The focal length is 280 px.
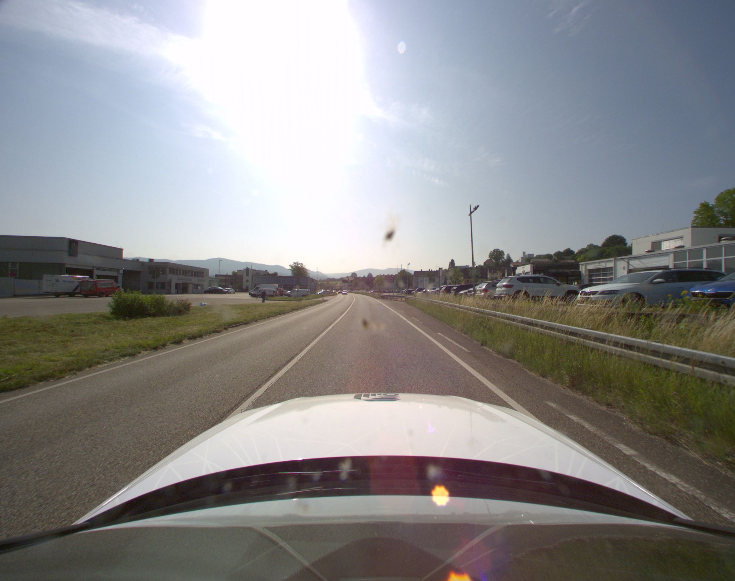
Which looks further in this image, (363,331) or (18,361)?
(363,331)

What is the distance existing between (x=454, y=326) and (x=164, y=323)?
12004 millimetres

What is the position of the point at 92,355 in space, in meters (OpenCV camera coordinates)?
(-6.42, 1.50, 6.31)

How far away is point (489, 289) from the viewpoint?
17.4 m

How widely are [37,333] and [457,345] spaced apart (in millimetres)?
13101

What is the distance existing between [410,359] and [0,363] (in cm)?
846

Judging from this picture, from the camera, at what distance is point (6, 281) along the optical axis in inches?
1365

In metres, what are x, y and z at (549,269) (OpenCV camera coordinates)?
(25.77, -2.85, 40.15)

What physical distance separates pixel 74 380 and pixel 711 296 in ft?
48.4

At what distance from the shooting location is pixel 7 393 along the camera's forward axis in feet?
14.7

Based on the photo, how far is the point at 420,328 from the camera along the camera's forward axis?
36.7ft

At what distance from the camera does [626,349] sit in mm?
4093

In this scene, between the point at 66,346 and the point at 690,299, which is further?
the point at 690,299

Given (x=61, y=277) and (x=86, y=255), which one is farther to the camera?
(x=86, y=255)

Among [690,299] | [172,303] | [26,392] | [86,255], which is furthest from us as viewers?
[86,255]

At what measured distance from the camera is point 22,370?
200 inches

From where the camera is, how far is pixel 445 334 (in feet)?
31.1

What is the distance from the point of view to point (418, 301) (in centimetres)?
2591

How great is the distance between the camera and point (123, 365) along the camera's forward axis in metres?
6.09

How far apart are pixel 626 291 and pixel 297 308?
20.7 metres

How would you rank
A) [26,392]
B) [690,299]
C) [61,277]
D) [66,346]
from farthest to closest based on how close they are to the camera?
1. [61,277]
2. [690,299]
3. [66,346]
4. [26,392]

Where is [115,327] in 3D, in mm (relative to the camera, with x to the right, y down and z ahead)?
(-9811, 1444, 10508)

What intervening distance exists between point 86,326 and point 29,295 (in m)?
43.4
